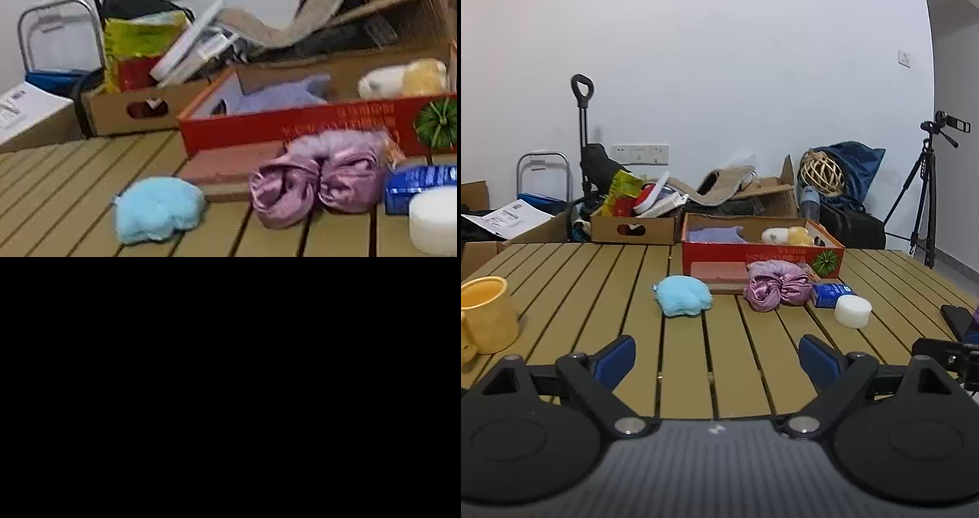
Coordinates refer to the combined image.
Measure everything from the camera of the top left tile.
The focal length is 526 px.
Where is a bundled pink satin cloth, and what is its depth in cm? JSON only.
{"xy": [318, 178], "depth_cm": 48.3}
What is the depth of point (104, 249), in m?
0.493
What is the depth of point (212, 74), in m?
0.761
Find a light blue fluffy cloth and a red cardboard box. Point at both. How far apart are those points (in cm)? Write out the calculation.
Light blue fluffy cloth: pixel (160, 210), depth ~ 48.1 cm
Red cardboard box: pixel (327, 120), depth ~ 54.5 cm
Offset across the image ~ 18.5 cm
Depth offset = 54.5 - 48.1 = 6.4 cm
Straight-line distance = sqrt(offset across the image**2 + depth offset**2) = sqrt(18.5**2 + 6.4**2) = 19.6 cm
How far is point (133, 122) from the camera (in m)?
0.801
